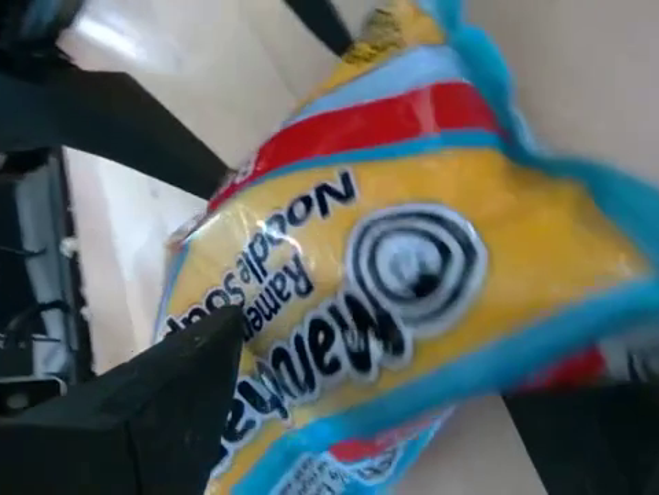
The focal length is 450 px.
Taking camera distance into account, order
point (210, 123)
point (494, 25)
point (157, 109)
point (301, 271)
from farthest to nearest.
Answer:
point (210, 123), point (157, 109), point (494, 25), point (301, 271)

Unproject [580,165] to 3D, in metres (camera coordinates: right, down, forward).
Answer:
(0.058, -0.019, 0.103)

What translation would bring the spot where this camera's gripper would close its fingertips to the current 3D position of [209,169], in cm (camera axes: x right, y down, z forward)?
(-4.8, -4.3, 3.0)

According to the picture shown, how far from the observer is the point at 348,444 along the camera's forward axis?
92mm

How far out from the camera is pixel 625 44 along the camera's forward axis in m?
0.101

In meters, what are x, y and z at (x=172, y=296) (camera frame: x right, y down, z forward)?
(-0.041, 0.013, 0.115)

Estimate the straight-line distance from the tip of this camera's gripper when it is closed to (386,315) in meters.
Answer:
0.026

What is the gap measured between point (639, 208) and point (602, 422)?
4.7cm

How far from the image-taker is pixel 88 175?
0.305m

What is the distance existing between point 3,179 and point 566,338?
191mm

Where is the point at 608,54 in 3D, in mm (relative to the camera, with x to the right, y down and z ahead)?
(65, -45, 103)

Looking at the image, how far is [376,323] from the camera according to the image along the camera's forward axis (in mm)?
85

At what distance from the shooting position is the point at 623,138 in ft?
0.321

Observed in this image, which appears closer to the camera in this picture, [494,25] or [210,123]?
[494,25]

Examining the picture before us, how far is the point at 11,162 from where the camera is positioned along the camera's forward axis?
165 millimetres

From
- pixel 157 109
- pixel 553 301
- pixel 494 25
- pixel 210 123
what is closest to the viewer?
pixel 553 301

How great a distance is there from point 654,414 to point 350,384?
0.162 feet

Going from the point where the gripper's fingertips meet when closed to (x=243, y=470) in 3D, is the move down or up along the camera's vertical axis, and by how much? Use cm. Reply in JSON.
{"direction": "down", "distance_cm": 3.3}

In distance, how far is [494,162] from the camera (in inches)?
3.17

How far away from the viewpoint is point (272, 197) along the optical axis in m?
0.099

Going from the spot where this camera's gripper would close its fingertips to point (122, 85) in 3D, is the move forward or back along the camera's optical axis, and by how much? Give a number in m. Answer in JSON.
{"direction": "forward", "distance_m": 0.035}

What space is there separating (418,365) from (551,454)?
0.119 feet

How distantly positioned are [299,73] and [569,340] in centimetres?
14.0

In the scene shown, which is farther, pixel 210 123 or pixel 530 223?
pixel 210 123

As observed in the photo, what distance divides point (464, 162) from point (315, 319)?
42mm

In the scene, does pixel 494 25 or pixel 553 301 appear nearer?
pixel 553 301

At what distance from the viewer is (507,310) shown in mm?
75
